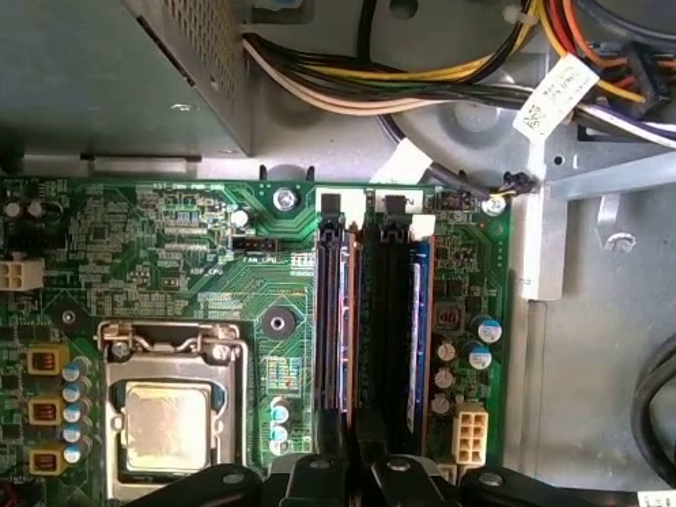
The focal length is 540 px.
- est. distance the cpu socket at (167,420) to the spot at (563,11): 177 mm
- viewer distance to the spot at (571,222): 209 mm
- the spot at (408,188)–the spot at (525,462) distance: 118 mm
